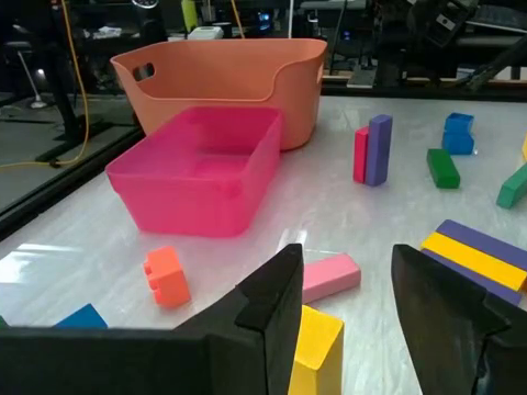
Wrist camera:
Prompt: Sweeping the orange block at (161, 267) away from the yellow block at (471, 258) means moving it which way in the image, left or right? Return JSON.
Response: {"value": "left"}

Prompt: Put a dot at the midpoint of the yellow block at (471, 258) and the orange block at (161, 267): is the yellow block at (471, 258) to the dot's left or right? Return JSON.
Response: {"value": "right"}

